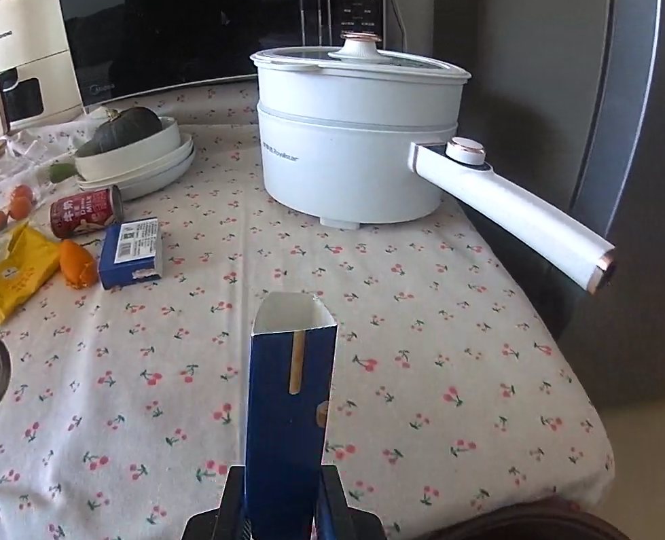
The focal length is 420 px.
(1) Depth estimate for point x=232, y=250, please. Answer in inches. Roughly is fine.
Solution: Maybe 16 inches.
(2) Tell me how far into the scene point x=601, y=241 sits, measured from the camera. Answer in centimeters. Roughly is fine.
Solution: It's roughly 27 centimeters from the lens.
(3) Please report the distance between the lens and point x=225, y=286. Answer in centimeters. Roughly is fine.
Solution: Around 36 centimeters.
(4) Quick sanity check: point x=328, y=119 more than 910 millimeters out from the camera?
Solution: no
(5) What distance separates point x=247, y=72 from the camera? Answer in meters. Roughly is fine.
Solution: I'd estimate 0.56 meters.
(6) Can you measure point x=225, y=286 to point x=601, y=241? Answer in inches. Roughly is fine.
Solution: Best guess: 12 inches.
